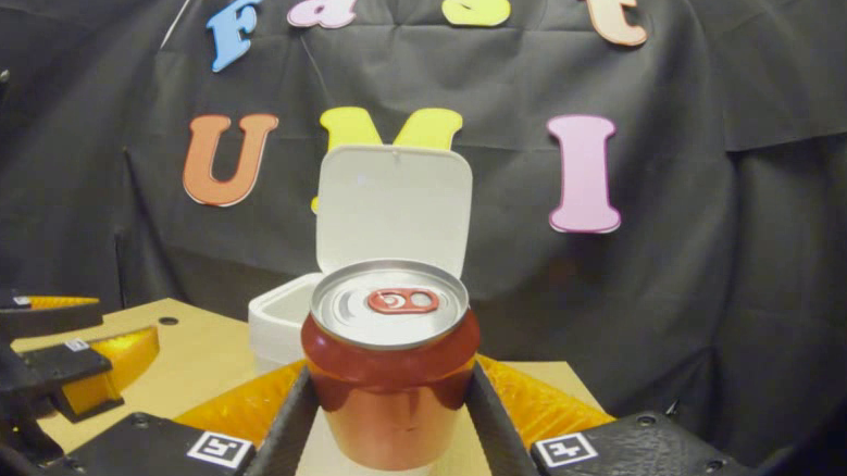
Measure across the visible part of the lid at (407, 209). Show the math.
True size ≈ 19.1 cm
Edge pixels: (318, 207), (470, 212)
Size in the image = √((470 - 318)² + (212 - 207)²) = 152 px
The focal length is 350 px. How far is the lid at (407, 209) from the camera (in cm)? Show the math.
Depth = focal length · true size / size in the image = 350 · 19.1 / 152 = 44.0 cm
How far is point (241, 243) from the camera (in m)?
0.866
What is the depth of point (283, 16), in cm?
92.3
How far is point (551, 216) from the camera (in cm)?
70.6
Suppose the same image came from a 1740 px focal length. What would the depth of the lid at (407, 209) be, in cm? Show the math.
Depth = focal length · true size / size in the image = 1740 · 19.1 / 152 = 218.6 cm
